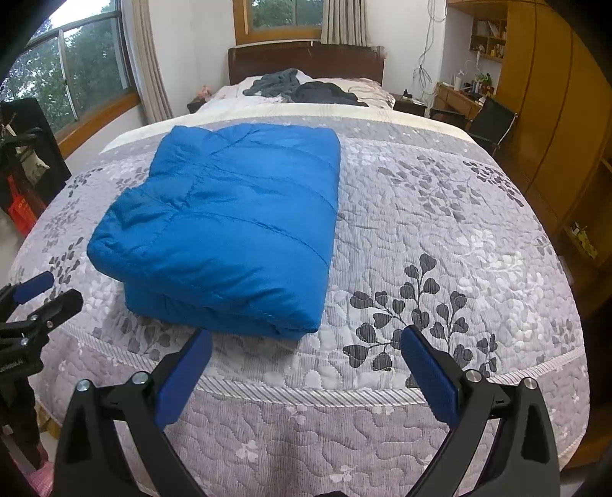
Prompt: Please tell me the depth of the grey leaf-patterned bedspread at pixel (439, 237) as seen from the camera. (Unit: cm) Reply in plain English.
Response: 29.1 cm or so.

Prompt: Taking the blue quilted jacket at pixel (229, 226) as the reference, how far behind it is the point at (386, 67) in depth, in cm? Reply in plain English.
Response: The point at (386, 67) is farther by 171.5 cm.

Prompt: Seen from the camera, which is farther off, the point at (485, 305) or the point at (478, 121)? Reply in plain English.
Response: My answer is the point at (478, 121).

